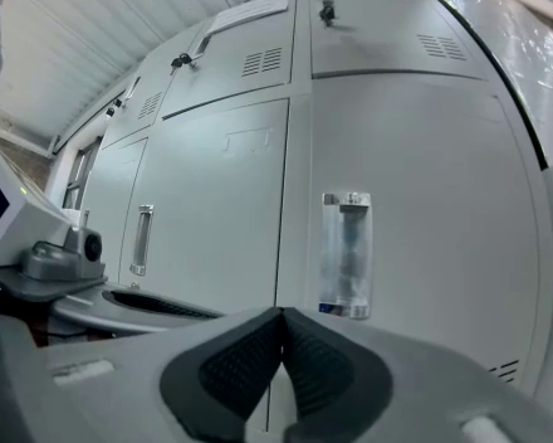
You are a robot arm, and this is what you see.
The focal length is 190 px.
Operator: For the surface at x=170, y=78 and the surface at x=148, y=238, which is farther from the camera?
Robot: The surface at x=170, y=78
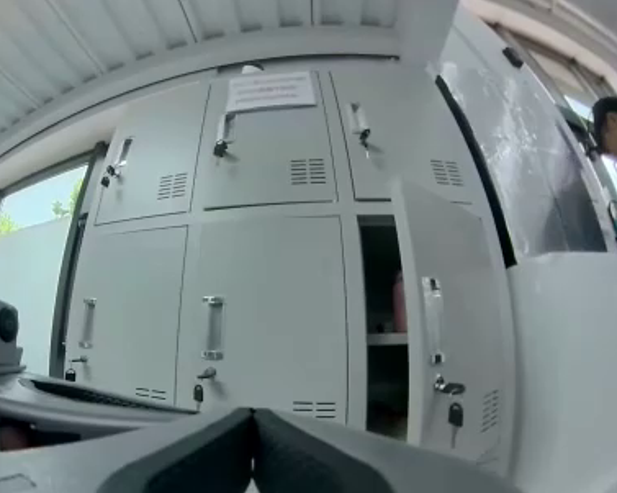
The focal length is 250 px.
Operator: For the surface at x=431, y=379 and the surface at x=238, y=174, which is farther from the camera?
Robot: The surface at x=238, y=174
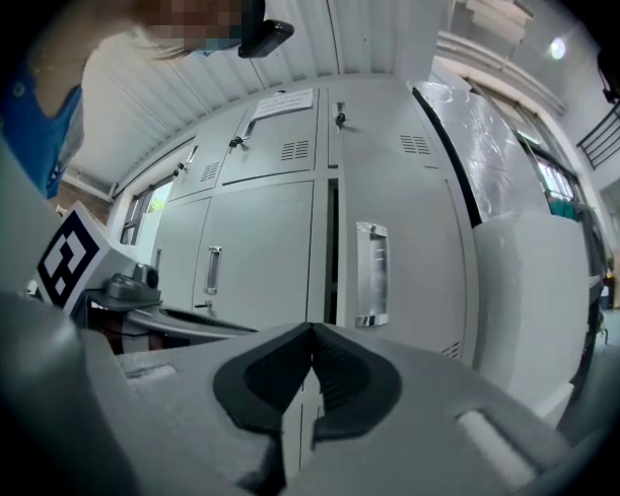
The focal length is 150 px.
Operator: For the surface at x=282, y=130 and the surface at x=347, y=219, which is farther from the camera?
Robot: The surface at x=282, y=130
